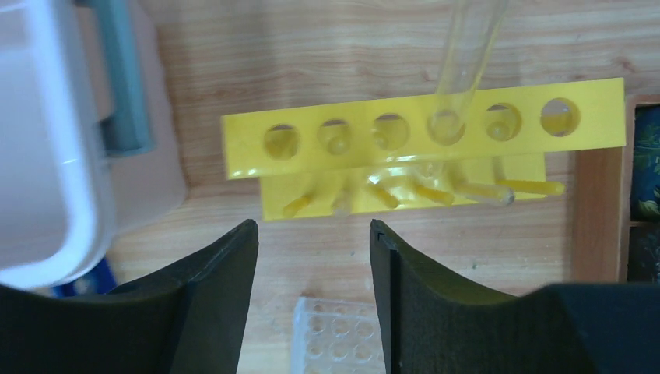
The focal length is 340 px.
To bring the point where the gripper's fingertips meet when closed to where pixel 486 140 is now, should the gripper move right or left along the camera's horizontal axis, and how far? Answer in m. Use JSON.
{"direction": "right", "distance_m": 0.097}

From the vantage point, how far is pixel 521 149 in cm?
18.9

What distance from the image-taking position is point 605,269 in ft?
0.783

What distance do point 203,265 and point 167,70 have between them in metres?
0.258

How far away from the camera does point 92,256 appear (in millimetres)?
154

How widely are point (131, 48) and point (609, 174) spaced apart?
31.4cm

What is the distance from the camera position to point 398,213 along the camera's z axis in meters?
0.284

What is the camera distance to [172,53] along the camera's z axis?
292 mm

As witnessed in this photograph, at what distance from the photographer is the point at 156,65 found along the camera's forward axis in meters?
0.278

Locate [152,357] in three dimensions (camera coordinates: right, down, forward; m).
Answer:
(-0.032, 0.032, 0.062)

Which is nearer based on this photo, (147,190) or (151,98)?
(147,190)

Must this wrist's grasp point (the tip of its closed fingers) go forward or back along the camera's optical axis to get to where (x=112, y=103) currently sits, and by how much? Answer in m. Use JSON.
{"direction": "forward", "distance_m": 0.023}

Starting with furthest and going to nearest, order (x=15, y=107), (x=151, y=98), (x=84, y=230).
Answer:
(x=15, y=107) → (x=151, y=98) → (x=84, y=230)

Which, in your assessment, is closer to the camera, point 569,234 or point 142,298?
point 142,298

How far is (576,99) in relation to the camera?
0.609 ft

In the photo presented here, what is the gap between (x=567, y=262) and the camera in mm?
277

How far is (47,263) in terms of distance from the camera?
151 millimetres

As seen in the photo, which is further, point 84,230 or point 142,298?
point 84,230

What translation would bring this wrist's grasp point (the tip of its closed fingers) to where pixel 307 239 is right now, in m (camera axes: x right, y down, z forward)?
(-0.011, 0.028, 0.141)

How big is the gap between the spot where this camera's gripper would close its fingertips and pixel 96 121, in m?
0.116

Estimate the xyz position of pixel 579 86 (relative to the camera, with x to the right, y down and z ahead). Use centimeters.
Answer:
(14.1, -5.5, 18.5)

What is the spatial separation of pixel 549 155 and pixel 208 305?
292 mm

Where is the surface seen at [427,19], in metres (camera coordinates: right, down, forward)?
(0.084, -0.138, 0.278)

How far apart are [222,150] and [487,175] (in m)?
0.218

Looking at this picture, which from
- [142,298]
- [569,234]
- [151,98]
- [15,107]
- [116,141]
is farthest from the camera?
[15,107]

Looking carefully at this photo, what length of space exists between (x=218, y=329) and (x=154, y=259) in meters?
0.240

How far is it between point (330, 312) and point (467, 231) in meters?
0.136
